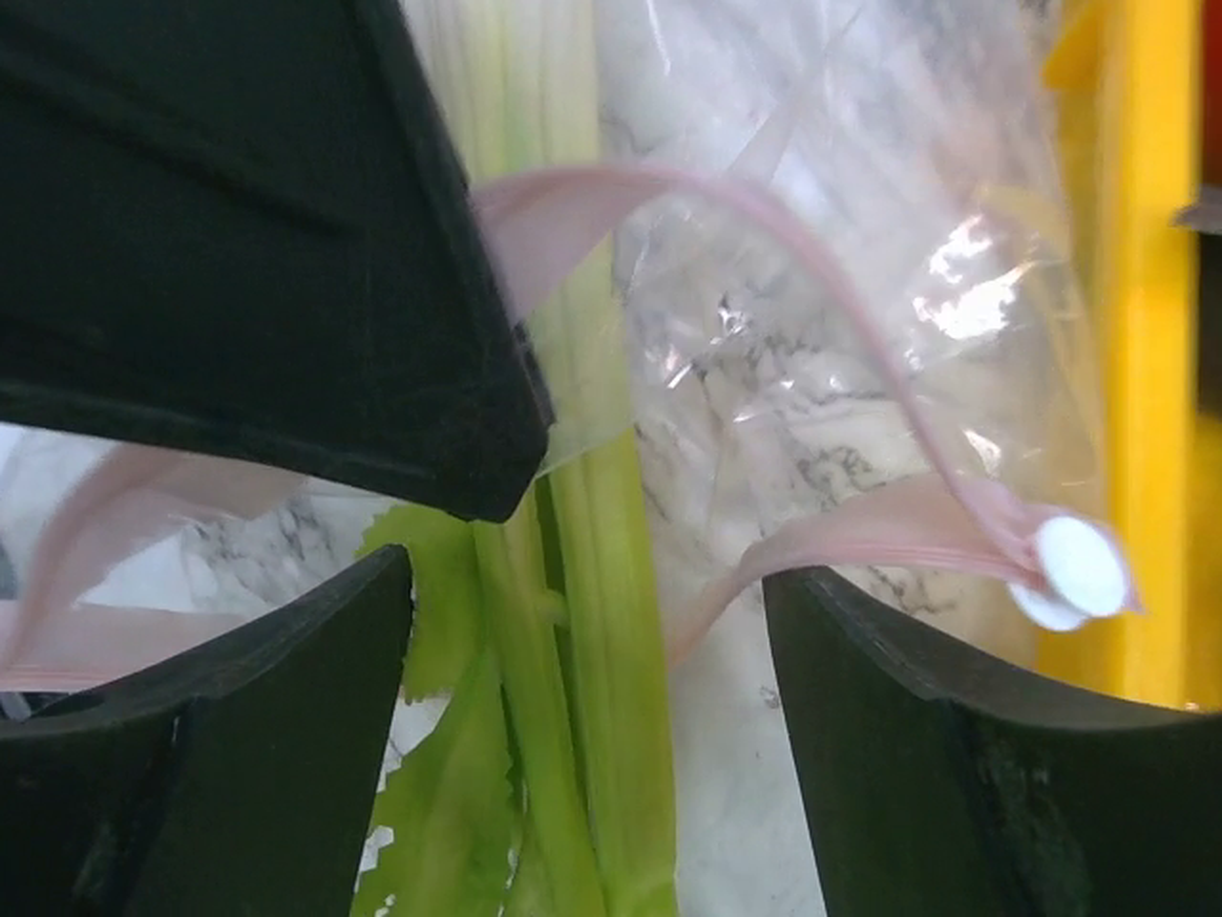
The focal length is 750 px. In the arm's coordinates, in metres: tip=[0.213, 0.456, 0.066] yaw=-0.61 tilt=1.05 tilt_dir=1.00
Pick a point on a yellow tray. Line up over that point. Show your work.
Yellow tray: pixel (1121, 65)
Spot straight below the gripper: (588, 562)
Gap right in the picture ~ 0.104 m
Gap up in the picture ~ 0.090 m
Picture right, in the arm's axes = (cos(yaw), sin(yaw)) = (cos(-0.61), sin(-0.61)) = (0.820, -0.573)
Picture up, in the arm's axes = (-sin(yaw), cos(yaw)) = (0.573, 0.820)
Move = gap right * picture right + gap up * picture up = 0.104 * (0.820, -0.573) + 0.090 * (0.573, 0.820) = (0.137, 0.014) m
Target = tip + move = (0.213, 0.456) + (0.137, 0.014) = (0.350, 0.470) m
Length of the move = sqrt(0.137**2 + 0.014**2) = 0.138 m
Already lined up (within 0.02 m)? 0.138 >= 0.02, so no
